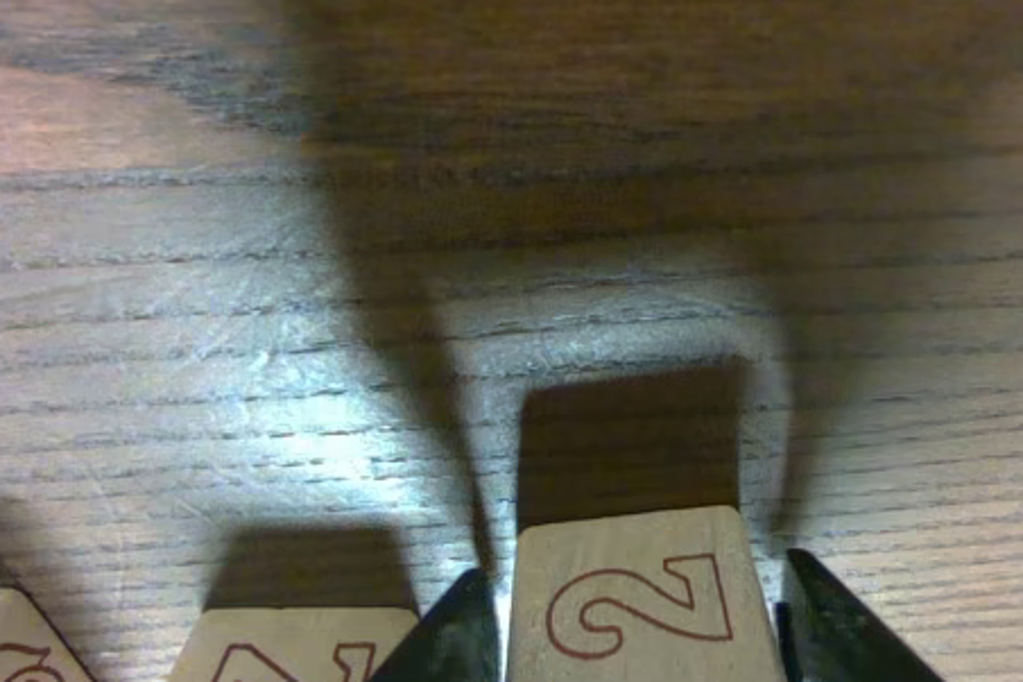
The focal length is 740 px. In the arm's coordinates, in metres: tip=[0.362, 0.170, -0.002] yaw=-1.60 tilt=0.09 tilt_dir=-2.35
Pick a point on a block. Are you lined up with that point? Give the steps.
Block: at (643, 671)
Where the gripper would land: (614, 581)
Gap right in the image ≈ 0.002 m
Gap up in the image ≈ 0.010 m, after correcting for the viewing angle (in raw pixels, the point is below the landing spot)
Image right, in the arm's axes = (cos(yaw), sin(yaw)) = (cos(-1.60), sin(-1.60)) = (-0.029, -1.000)
Image up, in the arm's axes = (-sin(yaw), cos(yaw)) = (1.000, -0.029)
Move = gap right * image right + gap up * image up = 0.002 * (-0.029, -1.000) + 0.010 * (1.000, -0.029) = (0.010, -0.002) m
Target = tip + move = (0.362, 0.170) + (0.010, -0.002) = (0.372, 0.168) m
Length of the move = sqrt(0.010^2 + (-0.002)^2) = 0.010 m
Lined up (within 0.02 m)? 0.010 < 0.02, so yes
